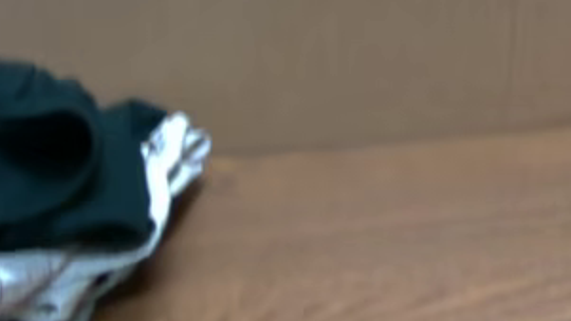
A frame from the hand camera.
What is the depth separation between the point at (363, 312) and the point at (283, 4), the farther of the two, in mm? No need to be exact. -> Approx. 180 mm
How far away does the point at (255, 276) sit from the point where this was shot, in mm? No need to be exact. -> Approx. 442 mm
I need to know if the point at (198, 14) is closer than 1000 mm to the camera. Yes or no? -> Yes
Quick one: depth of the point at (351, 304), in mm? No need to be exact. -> Approx. 400 mm
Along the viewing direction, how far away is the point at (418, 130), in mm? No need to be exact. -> Approx. 629 mm
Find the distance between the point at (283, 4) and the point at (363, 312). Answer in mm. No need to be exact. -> Approx. 304 mm
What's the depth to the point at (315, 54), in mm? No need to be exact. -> Approx. 592 mm
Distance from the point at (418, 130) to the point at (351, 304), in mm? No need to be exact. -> Approx. 278 mm
